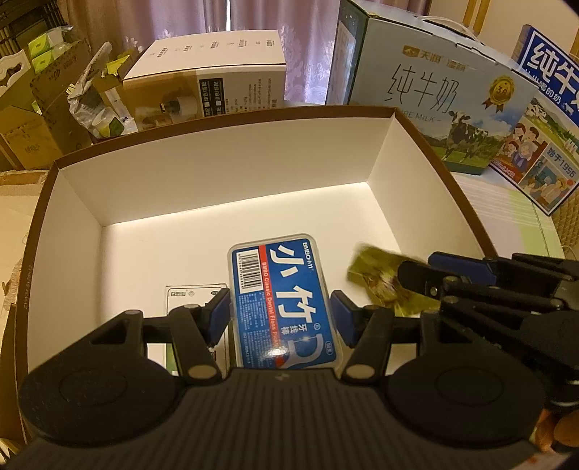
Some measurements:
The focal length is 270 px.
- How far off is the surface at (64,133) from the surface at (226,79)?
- Around 821 mm
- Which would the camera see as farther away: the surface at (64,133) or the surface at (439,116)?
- The surface at (64,133)
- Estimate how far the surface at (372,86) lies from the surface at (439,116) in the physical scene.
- Around 102 mm
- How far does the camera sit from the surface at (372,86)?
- Around 250 mm
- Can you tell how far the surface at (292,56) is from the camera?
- Around 1073 mm
